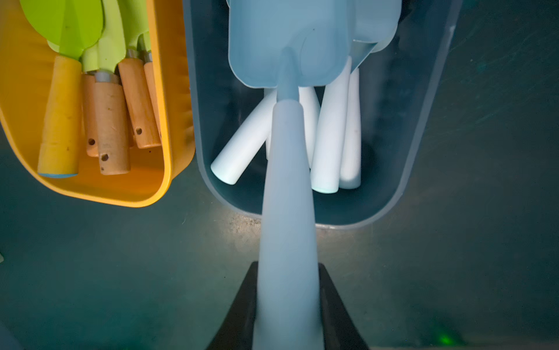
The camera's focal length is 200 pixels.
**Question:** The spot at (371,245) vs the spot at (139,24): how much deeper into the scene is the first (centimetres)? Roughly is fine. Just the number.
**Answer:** 7

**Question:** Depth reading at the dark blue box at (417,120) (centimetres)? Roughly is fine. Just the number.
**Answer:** 13

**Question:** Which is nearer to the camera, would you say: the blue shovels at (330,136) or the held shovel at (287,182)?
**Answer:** held shovel

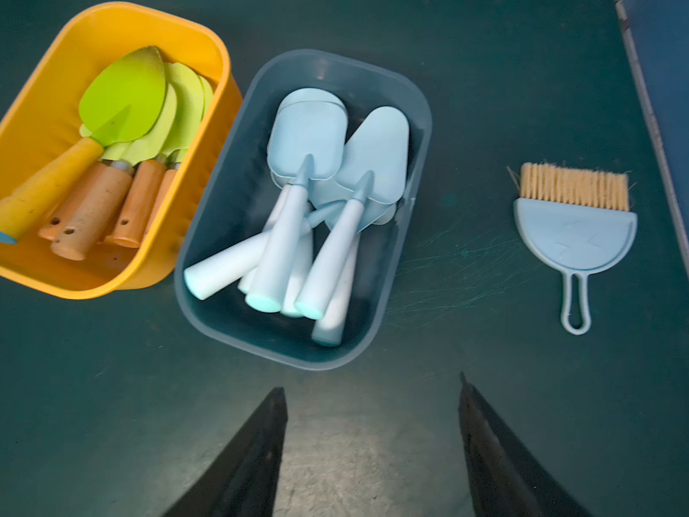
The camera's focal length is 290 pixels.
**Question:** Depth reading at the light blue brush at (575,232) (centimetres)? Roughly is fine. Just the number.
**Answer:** 28

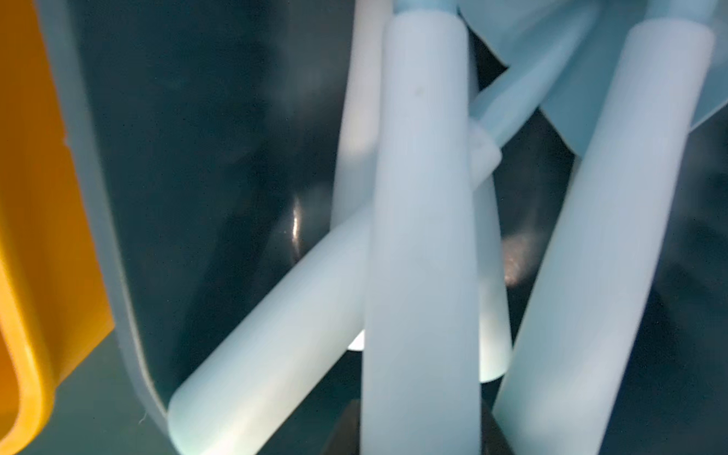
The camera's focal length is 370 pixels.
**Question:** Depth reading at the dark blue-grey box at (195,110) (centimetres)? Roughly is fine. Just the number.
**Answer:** 9

